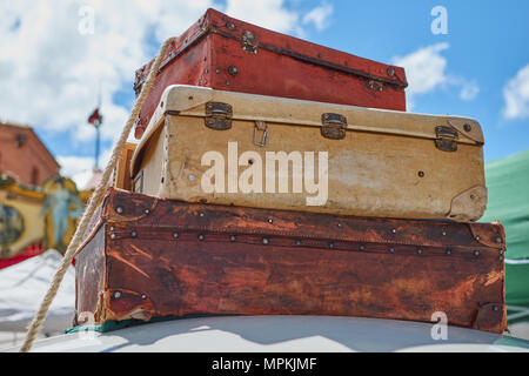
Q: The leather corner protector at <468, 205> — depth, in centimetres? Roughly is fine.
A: approx. 117 cm
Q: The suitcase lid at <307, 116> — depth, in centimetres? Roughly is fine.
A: approx. 113 cm
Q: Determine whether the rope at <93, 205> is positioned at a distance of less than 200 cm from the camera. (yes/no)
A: yes
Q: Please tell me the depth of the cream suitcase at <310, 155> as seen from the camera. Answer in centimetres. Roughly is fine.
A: approx. 112 cm
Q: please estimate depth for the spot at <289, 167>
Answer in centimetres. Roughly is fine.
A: approx. 110 cm
